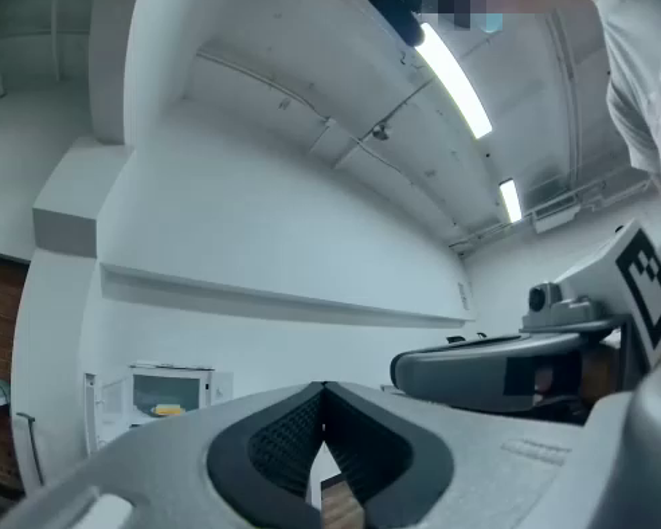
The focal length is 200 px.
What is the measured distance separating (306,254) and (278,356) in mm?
773

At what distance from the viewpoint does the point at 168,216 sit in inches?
39.40

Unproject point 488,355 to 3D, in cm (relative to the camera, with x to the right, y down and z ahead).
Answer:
(7.2, 4.0, 7.3)

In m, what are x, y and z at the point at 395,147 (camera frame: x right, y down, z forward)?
(0.779, -1.433, 2.243)

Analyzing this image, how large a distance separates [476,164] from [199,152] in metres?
3.239

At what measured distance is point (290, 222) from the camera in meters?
1.571

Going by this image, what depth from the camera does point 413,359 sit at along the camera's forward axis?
0.095 meters

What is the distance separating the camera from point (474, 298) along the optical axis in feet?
12.885

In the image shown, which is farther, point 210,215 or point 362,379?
point 362,379

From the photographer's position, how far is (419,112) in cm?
183.8

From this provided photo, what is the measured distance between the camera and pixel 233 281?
1.114 metres

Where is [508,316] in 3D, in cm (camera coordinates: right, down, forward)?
(360.7, 97.0, 323.4)

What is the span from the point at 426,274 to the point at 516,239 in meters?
2.639

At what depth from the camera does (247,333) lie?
1.192 meters

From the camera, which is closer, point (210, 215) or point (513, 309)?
point (210, 215)

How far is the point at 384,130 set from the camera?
66.65 inches

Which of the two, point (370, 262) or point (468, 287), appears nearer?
point (370, 262)

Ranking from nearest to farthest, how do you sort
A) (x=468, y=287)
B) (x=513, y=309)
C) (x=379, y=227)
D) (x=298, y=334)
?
(x=298, y=334) → (x=379, y=227) → (x=513, y=309) → (x=468, y=287)

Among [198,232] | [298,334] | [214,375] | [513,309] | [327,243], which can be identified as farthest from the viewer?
[513,309]

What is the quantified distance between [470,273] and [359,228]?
3.568 m

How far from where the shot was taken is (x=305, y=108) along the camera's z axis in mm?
1709

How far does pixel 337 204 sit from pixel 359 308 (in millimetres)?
1055

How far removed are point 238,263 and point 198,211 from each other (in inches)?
16.83
